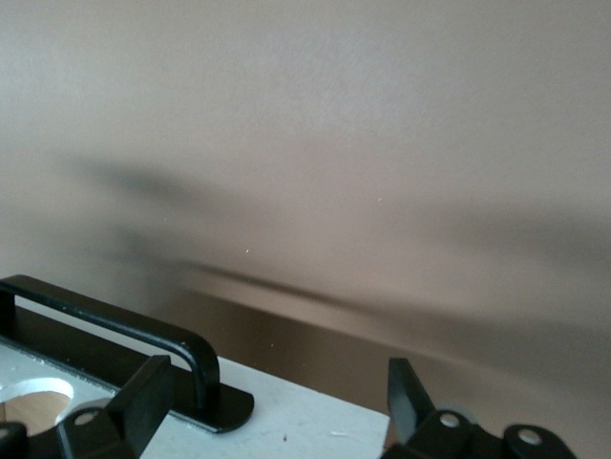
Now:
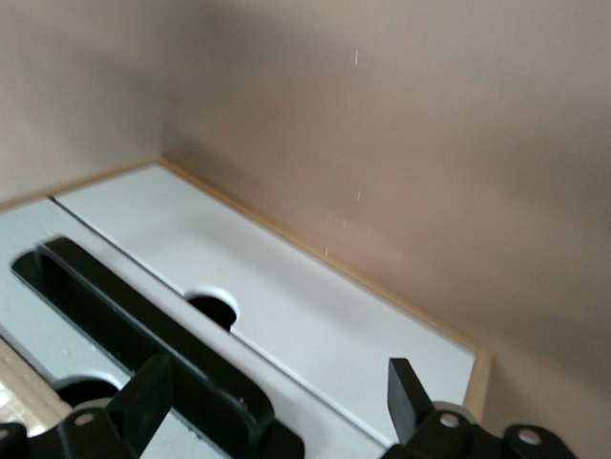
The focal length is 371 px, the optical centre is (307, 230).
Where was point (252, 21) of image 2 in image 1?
[176, 238]
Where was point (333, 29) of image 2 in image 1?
[231, 239]
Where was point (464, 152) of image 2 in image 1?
[334, 307]
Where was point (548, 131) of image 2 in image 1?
[378, 287]
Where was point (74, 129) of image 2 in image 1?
hidden
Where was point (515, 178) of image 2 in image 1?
[371, 320]
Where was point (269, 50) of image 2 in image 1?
[191, 255]
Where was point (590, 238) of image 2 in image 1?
[431, 353]
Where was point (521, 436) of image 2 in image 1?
on the gripper
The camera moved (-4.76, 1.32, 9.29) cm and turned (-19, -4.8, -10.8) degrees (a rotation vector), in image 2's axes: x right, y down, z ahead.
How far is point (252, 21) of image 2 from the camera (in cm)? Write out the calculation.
Match in image 1: (176, 238)
Lens distortion: small
Without the rotation = (176, 238) rotated by (19, 4.8, 10.8) degrees = (216, 90)
Shift in y = 90 - 21 = 69 px
Pixels from centre = 90 - 230 = -140 px
Depth = (focal length * move down - pixels from centre * move ahead) / shift = (371 * 1.32 - (-140) * 9.29) / 69 = (489.72 - (-1300.6)) / 69 = 1790.32 / 69 = 25.9 cm
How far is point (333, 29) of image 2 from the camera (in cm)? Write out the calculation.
Match in image 1: (231, 239)
Lens distortion: small
Without the rotation = (231, 239) rotated by (19, 4.8, 10.8) degrees = (271, 101)
Shift in y = 101 - 29 = 72 px
Pixels from centre = 101 - 230 = -129 px
Depth = (focal length * move down - pixels from centre * move ahead) / shift = (371 * 1.32 - (-129) * 9.29) / 72 = (489.72 - (-1198.41)) / 72 = 1688.13 / 72 = 23.4 cm
